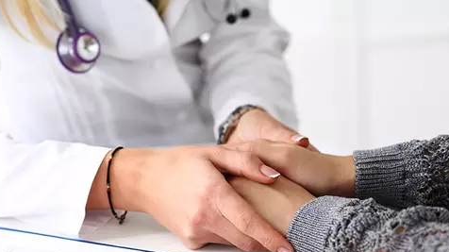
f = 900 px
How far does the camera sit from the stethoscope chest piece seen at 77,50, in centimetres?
89.1 cm
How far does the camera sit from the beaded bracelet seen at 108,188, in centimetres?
77.0 cm
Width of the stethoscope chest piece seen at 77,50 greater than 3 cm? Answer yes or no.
yes
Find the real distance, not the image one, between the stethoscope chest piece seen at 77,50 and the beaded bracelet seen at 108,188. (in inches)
7.2 in
